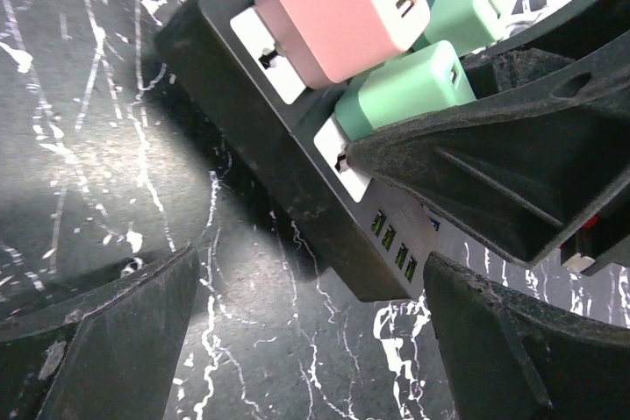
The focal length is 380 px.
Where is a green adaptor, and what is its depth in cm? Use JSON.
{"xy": [418, 85], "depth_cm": 13.1}
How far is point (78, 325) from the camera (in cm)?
7.7
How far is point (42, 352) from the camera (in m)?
0.067
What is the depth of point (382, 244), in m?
0.171
